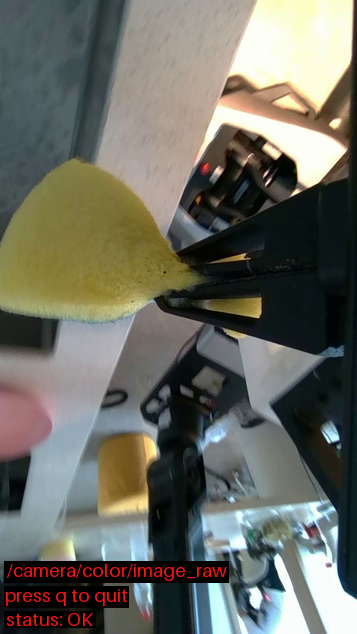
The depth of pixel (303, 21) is 965 mm.
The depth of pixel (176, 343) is 1817 mm.
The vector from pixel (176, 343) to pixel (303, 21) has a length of 1417 mm.
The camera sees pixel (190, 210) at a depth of 1084 mm.
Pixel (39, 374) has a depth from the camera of 506 mm.
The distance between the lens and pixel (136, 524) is 1109 mm.
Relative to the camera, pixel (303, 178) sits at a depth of 1059 mm.
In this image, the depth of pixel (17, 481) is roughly 739 mm.
